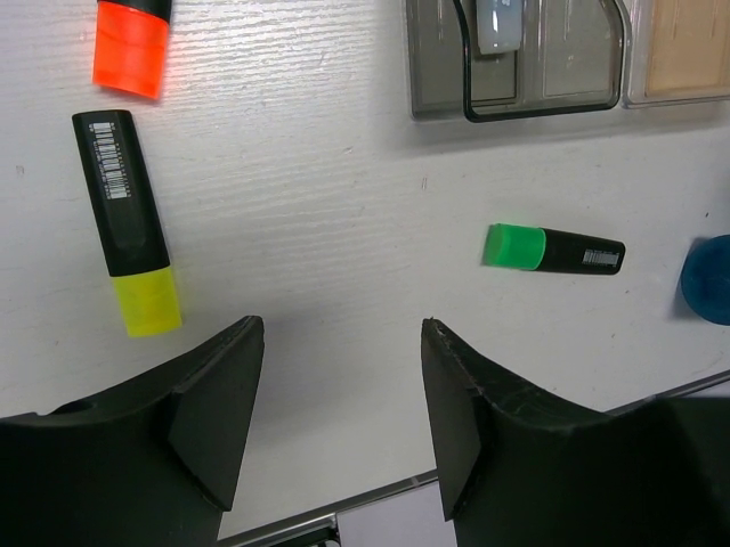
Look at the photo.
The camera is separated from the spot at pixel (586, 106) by 27 cm.
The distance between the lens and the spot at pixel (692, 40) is 28 cm.
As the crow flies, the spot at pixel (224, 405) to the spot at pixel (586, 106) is 28 cm.
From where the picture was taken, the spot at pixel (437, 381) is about 12 cm away.
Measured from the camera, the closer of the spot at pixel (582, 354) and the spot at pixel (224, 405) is the spot at pixel (224, 405).
